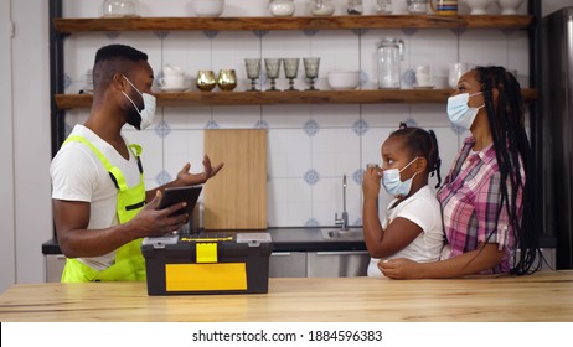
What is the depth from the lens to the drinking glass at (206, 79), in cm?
455.5
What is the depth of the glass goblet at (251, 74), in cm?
454.7
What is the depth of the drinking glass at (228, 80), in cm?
455.9
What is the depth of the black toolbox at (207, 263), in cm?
260.2
